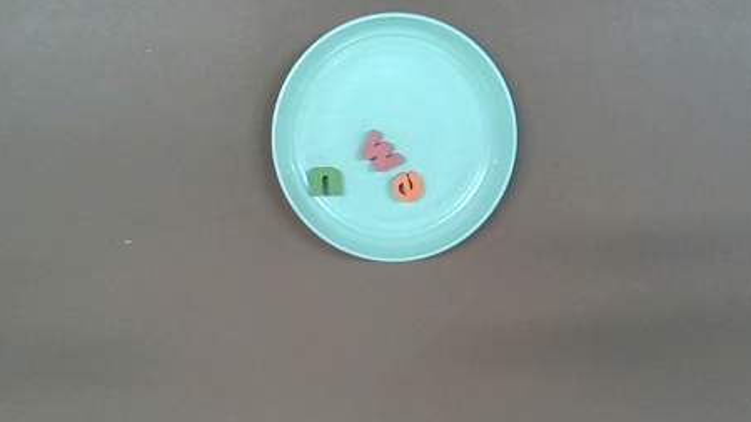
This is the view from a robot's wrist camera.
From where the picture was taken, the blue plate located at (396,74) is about 525 mm away.
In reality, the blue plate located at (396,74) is 197 mm wide.
